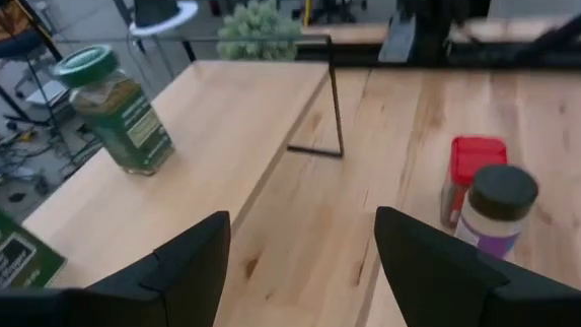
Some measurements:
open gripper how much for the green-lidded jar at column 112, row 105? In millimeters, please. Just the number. 49
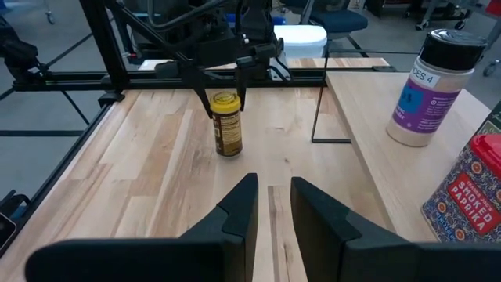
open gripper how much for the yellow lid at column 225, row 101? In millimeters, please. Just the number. 47
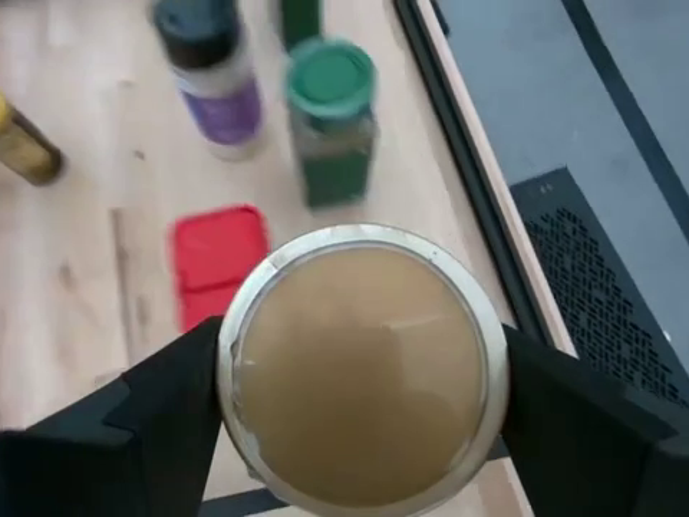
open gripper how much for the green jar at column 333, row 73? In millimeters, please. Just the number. 43
